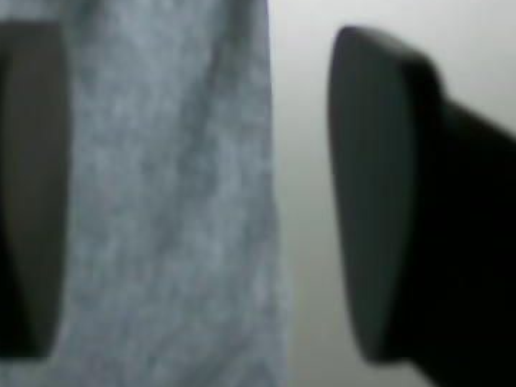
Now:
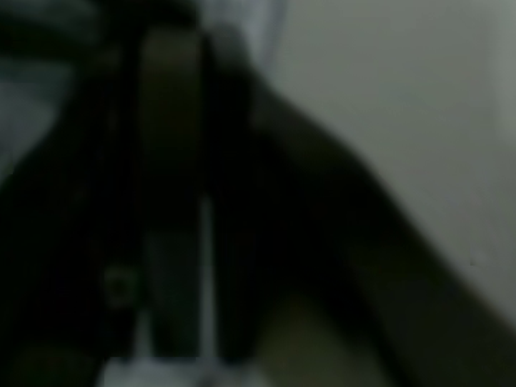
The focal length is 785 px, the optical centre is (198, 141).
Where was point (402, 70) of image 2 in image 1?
out of view
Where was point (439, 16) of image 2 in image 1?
out of view
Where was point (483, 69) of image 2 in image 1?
out of view
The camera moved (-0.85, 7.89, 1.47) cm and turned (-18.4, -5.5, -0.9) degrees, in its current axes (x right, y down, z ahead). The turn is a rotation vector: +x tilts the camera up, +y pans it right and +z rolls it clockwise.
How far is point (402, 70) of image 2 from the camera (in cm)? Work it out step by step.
Same point in image 1: out of view, so can't triangulate
Estimated depth ≈ 26.0 cm
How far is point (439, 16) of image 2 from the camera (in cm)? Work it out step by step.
Same point in image 1: out of view, so can't triangulate
Estimated depth ≈ 26.3 cm
